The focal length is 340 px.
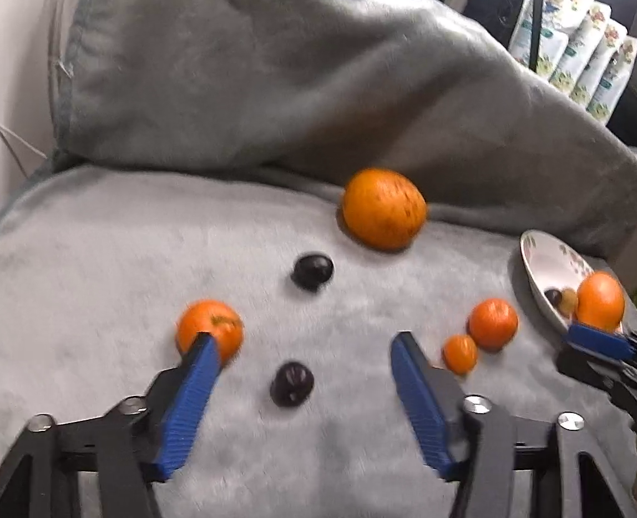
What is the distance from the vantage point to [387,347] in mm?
221

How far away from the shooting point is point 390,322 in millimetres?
238

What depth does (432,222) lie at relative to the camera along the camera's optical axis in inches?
13.81

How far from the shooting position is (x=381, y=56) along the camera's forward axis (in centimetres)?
23.5

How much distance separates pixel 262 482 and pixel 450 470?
11.2 centimetres

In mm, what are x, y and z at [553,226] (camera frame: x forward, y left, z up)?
(397, -332, 43)

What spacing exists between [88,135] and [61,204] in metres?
0.06

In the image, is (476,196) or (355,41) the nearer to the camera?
(355,41)

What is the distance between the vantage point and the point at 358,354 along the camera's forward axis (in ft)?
0.69

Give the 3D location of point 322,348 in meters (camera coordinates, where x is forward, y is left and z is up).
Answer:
(0.207, -0.002, -0.056)

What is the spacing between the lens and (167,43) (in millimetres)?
213

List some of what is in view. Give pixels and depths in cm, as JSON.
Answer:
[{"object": "dark plum", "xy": [291, 383], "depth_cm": 16.9}]

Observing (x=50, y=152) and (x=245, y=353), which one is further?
(x=50, y=152)

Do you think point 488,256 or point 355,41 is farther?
point 488,256

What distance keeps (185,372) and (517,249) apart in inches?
15.99

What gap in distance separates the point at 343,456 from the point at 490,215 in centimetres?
33.8

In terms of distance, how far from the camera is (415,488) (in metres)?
0.15

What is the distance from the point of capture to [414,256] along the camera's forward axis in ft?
0.98
